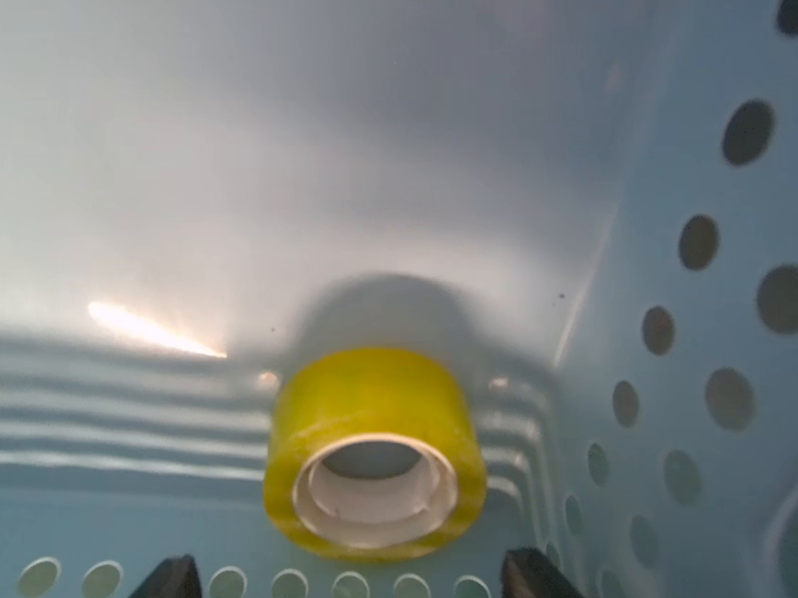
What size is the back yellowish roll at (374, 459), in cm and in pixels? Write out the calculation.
Real size ≈ 4.6 cm
Endpoints: (374, 348), (374, 561)
Size in pixels = 561 − 348 = 213 px
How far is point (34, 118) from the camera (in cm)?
8.0
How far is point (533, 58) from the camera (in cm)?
7.5
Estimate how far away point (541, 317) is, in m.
0.098
